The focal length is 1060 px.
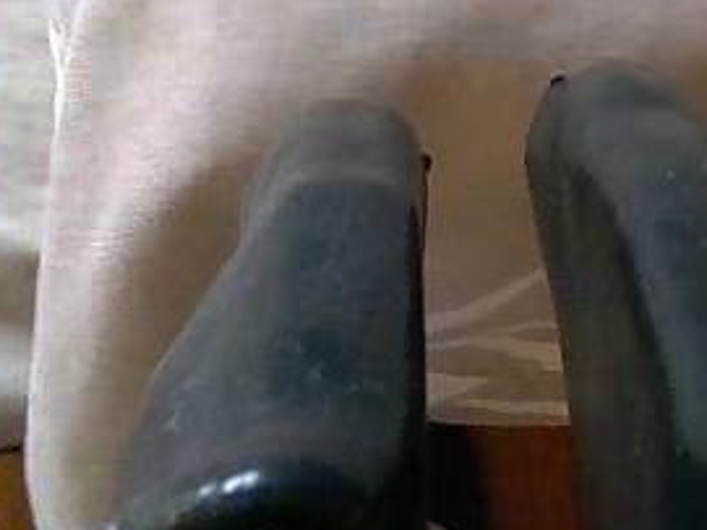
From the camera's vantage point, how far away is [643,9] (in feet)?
0.389

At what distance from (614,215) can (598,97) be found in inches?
1.39

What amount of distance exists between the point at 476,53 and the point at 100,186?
61 millimetres

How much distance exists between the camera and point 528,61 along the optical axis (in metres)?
0.124

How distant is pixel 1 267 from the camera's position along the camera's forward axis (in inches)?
10.02

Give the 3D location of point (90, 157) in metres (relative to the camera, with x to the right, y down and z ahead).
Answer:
(-0.038, -0.015, 0.154)

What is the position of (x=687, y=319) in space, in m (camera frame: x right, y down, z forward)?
(0.020, 0.003, 0.062)

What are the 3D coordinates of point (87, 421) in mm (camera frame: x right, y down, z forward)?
(-43, 26, 174)

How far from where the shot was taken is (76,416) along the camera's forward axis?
0.174 meters

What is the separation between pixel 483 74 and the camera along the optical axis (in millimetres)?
126

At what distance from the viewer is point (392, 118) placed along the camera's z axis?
0.108m

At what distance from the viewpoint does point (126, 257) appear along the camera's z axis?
6.21 inches

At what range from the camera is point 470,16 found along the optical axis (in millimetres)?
122

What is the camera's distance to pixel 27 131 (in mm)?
243
